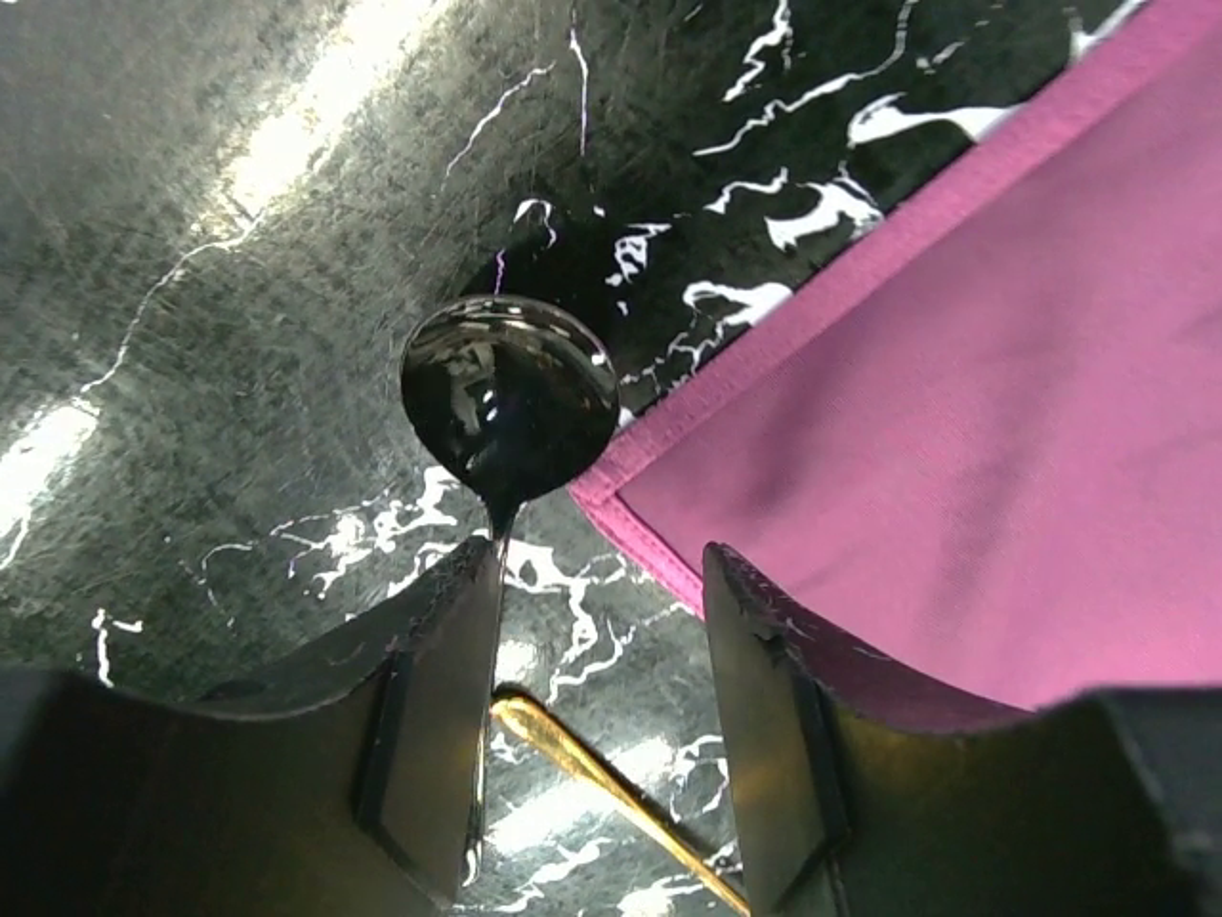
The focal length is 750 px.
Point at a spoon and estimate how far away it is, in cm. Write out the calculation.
Location: (510, 392)
Endpoints: (455, 300), (565, 481)
Size in the image = √((565 − 455)² + (481 − 300)²) = 212 px
True size ≈ 3.7 cm
Distance = focal length × true size ÷ size in the image = 750 × 3.7 ÷ 212 = 13.1 cm
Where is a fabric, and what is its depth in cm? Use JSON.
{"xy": [961, 444], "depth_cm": 15.0}
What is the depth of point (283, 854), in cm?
5.9
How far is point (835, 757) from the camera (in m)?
0.066
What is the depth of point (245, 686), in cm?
7.7
